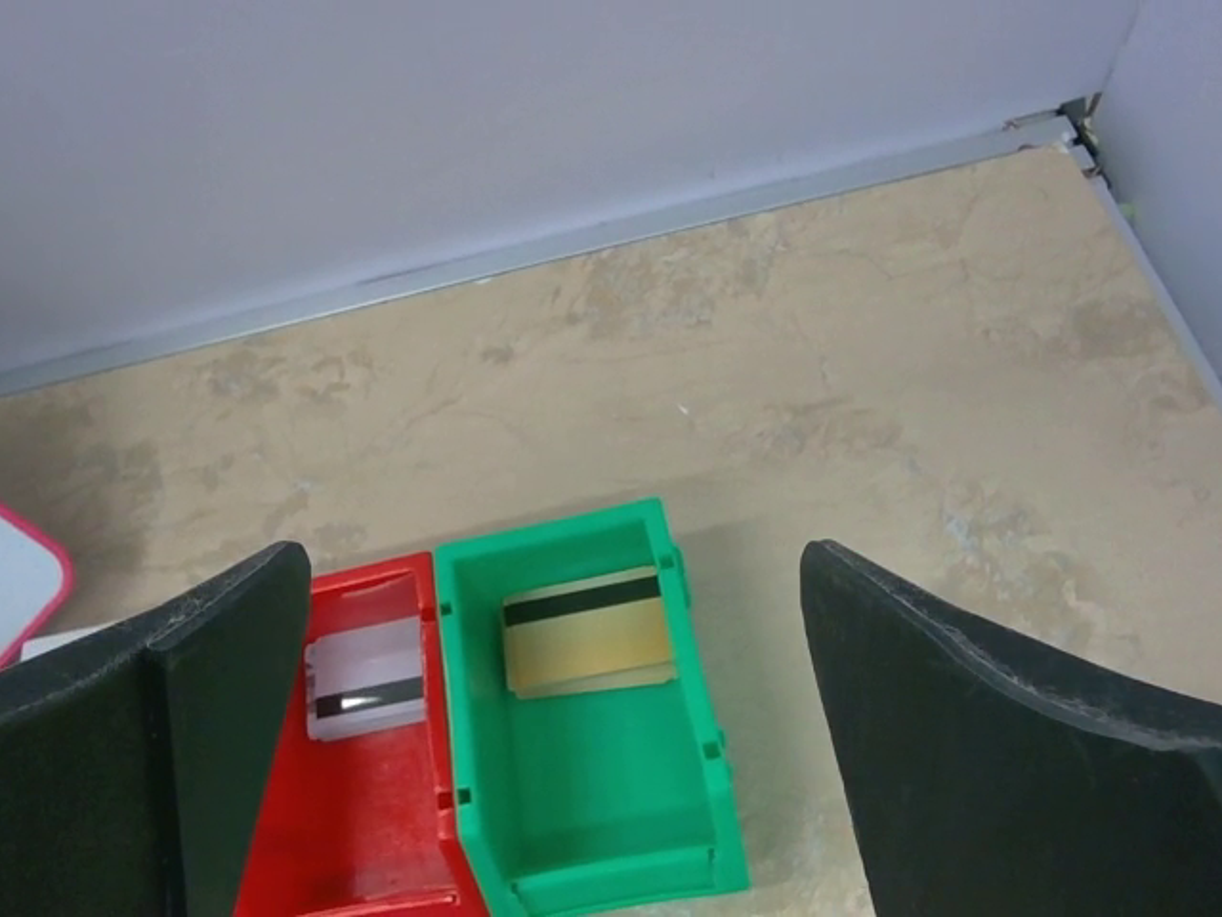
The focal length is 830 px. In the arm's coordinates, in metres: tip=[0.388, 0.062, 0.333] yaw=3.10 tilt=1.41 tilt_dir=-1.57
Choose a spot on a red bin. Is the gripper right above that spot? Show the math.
Red bin: at (386, 841)
Where the gripper would land: (696, 800)
Gap right in the image ≈ -0.165 m
Gap up in the image ≈ -0.017 m
Image right, in the arm's axes = (cos(yaw), sin(yaw)) = (cos(3.10), sin(3.10)) = (-0.999, 0.042)
Image up, in the arm's axes = (-sin(yaw), cos(yaw)) = (-0.042, -0.999)
Move = gap right × image right + gap up × image up = -0.165 × (-0.999, 0.042) + (-0.017) × (-0.042, -0.999) = (0.166, 0.010) m
Target = tip + move = (0.388, 0.062) + (0.166, 0.010) = (0.554, 0.072) m
Distance to move = √(0.166² + 0.010²) = 0.166 m
Lined up (within 0.02 m)? 0.166 ≥ 0.02, so no
